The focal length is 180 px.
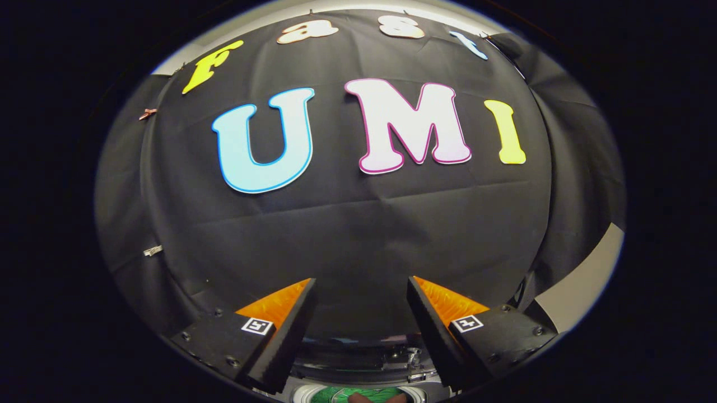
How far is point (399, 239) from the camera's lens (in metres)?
0.487

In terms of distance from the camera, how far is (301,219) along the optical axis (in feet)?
1.463

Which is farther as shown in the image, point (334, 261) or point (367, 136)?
point (334, 261)

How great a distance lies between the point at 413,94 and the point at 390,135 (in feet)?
0.576

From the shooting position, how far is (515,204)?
0.518m

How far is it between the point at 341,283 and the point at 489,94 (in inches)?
36.40

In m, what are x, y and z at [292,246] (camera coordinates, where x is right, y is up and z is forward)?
(-0.188, -0.115, 0.457)

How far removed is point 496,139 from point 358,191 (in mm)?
523

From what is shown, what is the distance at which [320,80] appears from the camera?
14.61 inches

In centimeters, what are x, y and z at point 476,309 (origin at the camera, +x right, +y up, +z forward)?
(7.0, -7.1, 8.0)

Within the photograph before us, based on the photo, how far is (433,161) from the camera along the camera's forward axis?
1.501 feet

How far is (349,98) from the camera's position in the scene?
0.396 m

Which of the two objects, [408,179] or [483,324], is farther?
[408,179]

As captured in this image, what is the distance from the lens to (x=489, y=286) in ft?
1.908

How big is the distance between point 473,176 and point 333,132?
1.405 feet

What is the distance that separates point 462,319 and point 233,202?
0.539 meters

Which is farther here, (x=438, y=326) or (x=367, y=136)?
(x=367, y=136)

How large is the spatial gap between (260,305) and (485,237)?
0.658m

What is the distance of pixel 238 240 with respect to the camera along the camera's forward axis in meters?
0.433

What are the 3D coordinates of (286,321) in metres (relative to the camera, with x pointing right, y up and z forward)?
(-0.043, -0.072, 0.077)

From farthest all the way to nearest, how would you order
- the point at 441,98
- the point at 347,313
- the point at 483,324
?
1. the point at 347,313
2. the point at 441,98
3. the point at 483,324

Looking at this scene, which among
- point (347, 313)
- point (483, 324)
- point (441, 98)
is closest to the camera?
point (483, 324)

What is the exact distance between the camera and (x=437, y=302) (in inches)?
3.88
